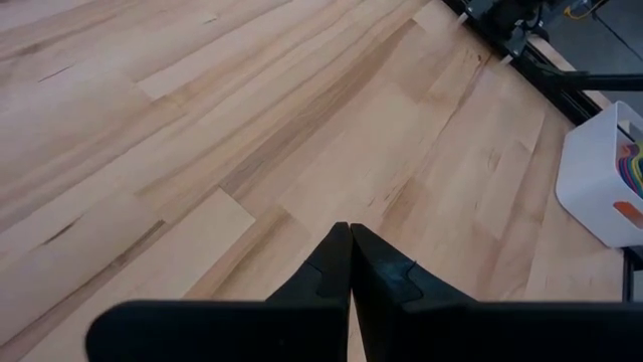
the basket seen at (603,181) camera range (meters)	0.41
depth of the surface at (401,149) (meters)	0.38
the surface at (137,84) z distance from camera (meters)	0.29
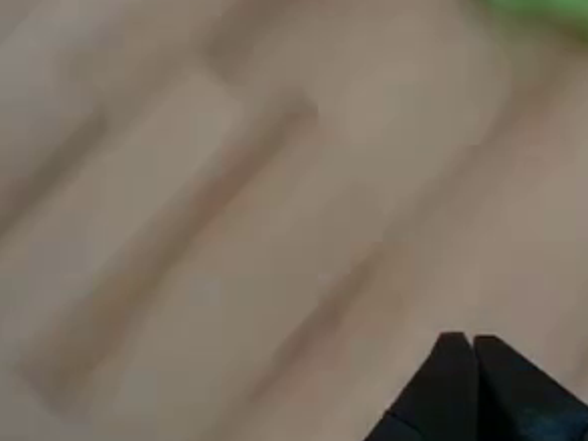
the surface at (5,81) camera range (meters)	0.35
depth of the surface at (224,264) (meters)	0.35
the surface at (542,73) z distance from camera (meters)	0.35
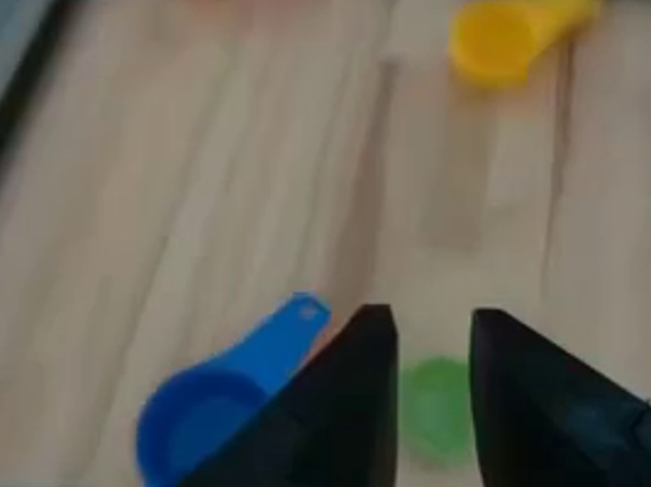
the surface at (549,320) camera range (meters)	0.51
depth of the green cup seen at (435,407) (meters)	0.47
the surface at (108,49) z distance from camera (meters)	0.61
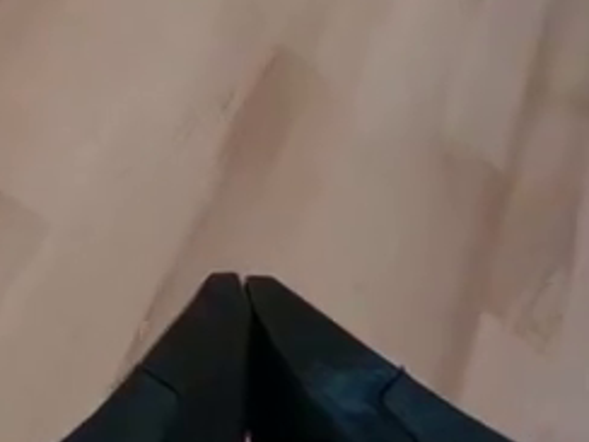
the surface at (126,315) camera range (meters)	0.28
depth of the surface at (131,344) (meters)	0.28
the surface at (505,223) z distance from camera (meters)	0.41
